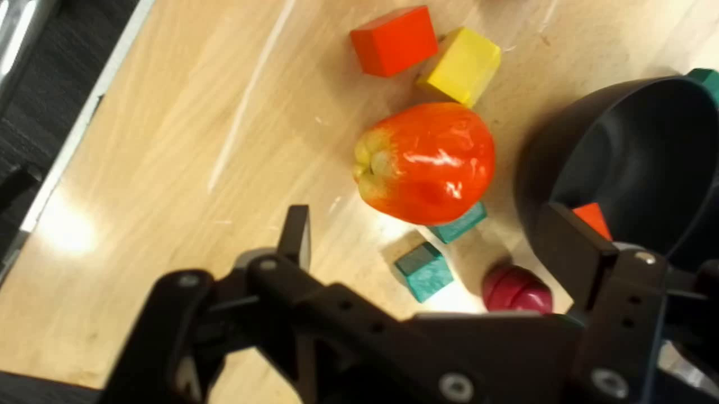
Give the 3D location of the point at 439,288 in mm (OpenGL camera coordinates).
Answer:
(62, -66, -325)

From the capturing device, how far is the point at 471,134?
0.701 feet

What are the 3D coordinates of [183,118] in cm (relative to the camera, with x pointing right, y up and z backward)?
(-10.0, 4.8, -23.2)

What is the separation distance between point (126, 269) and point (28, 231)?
5.5 centimetres

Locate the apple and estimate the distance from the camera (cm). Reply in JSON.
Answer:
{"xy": [430, 162], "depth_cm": 21.0}

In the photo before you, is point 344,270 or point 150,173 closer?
point 150,173

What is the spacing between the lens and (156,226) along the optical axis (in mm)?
252

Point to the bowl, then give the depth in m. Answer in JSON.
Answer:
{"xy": [541, 159], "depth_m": 0.297}

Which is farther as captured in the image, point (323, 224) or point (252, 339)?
point (323, 224)

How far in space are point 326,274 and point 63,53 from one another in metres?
0.851

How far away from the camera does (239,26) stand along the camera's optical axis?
0.740ft

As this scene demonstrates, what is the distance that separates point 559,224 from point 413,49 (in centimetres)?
13.7

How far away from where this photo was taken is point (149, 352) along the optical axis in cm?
7.8

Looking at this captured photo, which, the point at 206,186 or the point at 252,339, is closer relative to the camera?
the point at 252,339

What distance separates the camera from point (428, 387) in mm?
65

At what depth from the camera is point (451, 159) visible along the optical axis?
21.0cm

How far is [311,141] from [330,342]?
0.201 meters

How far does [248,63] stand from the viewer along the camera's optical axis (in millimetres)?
236

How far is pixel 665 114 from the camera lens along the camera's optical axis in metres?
0.326
